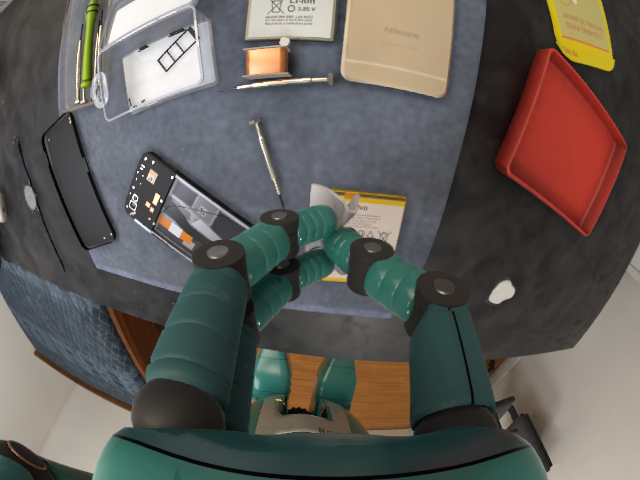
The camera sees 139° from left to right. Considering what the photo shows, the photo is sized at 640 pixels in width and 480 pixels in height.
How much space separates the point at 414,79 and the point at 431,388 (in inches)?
7.08

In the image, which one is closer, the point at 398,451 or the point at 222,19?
the point at 398,451

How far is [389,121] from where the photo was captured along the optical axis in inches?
6.80

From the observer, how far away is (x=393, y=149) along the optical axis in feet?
0.599

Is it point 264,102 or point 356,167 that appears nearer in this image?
point 264,102

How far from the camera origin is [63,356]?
1.009 meters

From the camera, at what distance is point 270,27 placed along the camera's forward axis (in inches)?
5.38

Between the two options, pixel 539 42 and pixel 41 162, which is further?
pixel 41 162

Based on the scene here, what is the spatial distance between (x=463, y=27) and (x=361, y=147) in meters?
0.131

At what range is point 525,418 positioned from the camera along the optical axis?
920mm

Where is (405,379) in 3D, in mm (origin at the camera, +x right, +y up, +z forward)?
(596, -972, 1592)

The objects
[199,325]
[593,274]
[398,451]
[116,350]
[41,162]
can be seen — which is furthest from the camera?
[116,350]

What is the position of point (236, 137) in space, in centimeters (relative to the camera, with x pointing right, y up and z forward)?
(-6.3, 7.7, 18.1)

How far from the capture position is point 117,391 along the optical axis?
108.8cm

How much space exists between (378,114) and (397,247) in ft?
0.369

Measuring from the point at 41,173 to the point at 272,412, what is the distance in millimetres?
594

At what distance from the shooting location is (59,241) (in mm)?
236

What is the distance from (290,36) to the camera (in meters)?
0.140

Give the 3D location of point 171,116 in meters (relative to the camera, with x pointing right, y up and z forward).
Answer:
(-0.119, 0.099, 0.171)

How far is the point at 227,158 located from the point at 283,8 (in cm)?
12.1

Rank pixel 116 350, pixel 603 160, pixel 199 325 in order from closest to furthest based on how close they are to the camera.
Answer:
pixel 199 325, pixel 603 160, pixel 116 350

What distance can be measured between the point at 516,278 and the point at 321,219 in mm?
264

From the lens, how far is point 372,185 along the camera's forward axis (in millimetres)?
197
